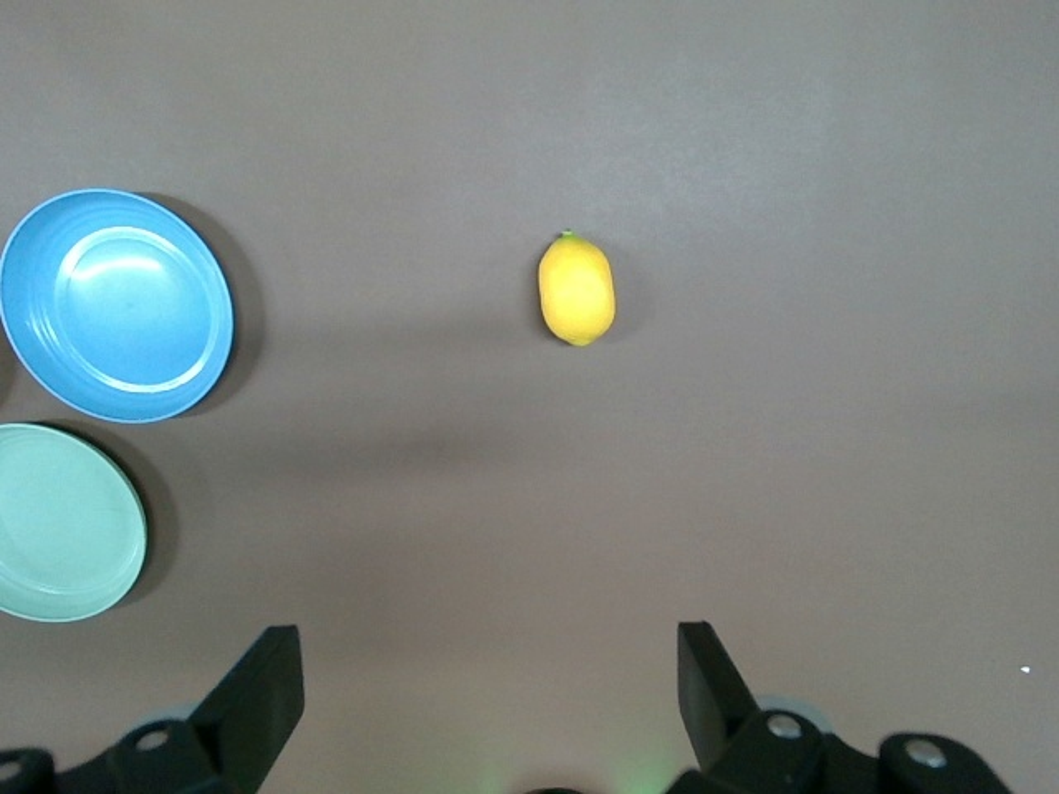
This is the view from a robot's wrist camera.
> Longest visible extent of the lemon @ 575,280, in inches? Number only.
3.7
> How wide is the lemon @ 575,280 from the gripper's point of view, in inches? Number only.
2.2
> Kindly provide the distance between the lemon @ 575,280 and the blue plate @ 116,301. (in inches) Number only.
15.7
